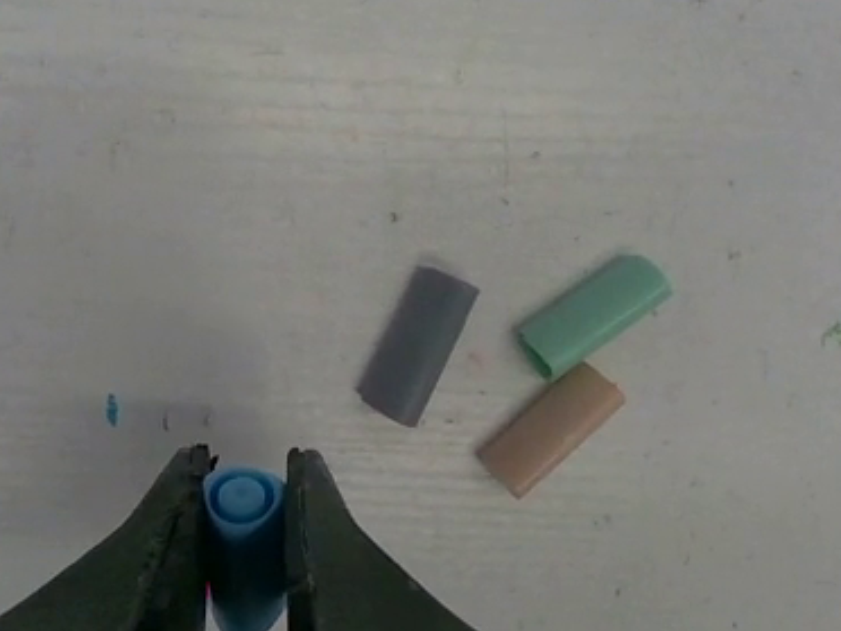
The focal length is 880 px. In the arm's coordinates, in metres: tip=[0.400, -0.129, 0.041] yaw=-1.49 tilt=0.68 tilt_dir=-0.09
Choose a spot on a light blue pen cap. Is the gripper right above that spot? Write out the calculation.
Light blue pen cap: at (243, 532)
Spot straight below the gripper: (257, 462)
Gap right in the picture ≈ -0.005 m
Gap up in the picture ≈ 0.000 m
Picture right, in the arm's axes = (cos(yaw), sin(yaw)) = (cos(-1.49), sin(-1.49)) = (0.081, -0.997)
Picture up, in the arm's axes = (-sin(yaw), cos(yaw)) = (0.997, 0.081)
Move = gap right × picture right + gap up × picture up = -0.005 × (0.081, -0.997) + 0.000 × (0.997, 0.081) = (0.000, 0.005) m
Target = tip + move = (0.400, -0.129) + (0.000, 0.005) = (0.400, -0.124) m
Length of the move = √(0.000² + 0.005²) = 0.005 m
Lined up (within 0.02 m)? 0.005 < 0.02, so yes
